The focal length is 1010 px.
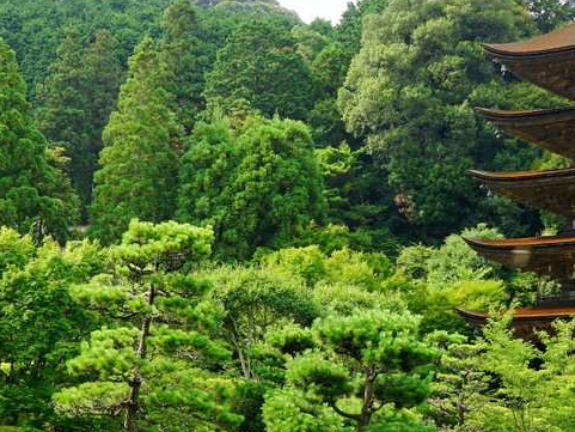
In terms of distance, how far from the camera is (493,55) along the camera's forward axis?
33.0 metres

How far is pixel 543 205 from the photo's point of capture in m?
31.2

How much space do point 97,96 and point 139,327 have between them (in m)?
34.3

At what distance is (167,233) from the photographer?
12.9 m

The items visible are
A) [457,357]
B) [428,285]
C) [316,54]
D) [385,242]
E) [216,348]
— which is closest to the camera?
[216,348]

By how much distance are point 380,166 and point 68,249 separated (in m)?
25.5

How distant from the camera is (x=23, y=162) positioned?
114 feet

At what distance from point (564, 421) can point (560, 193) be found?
37.7ft

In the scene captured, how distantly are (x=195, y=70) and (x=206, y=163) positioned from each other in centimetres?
1340

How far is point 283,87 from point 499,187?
18875 millimetres

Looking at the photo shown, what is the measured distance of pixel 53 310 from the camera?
17058 millimetres

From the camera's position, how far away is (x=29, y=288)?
56.8 feet

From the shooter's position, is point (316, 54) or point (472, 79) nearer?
point (472, 79)

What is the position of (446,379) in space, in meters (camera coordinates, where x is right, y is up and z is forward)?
(3.26, -3.35, 20.66)

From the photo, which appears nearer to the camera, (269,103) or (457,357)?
(457,357)

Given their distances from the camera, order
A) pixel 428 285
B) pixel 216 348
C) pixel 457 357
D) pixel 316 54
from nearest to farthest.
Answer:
pixel 216 348 < pixel 457 357 < pixel 428 285 < pixel 316 54

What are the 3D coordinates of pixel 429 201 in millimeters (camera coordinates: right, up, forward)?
(5852, 587, 41612)

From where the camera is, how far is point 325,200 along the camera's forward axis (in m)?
37.4

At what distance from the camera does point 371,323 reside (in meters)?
12.2

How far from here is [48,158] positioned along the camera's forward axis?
3982 centimetres

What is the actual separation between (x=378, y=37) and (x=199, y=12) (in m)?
19.0

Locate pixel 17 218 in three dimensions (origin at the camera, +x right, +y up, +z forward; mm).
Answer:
(-8869, -81, 33302)

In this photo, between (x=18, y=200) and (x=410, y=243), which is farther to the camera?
(x=410, y=243)
